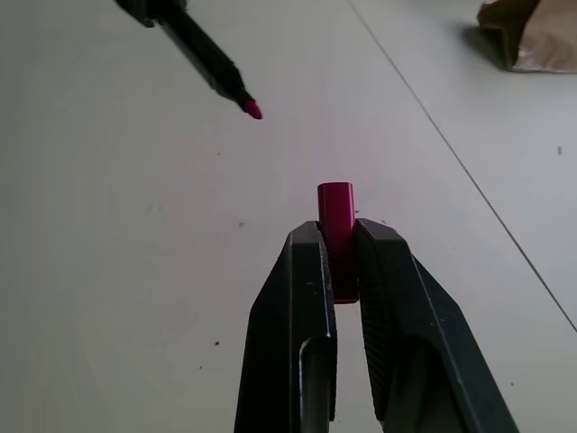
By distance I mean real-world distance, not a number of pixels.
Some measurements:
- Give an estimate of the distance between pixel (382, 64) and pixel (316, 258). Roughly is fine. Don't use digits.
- Thirty-four centimetres.
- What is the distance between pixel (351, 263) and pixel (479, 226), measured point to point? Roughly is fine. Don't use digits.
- Twenty-two centimetres.
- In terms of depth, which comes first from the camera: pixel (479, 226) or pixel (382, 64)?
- Pixel (479, 226).
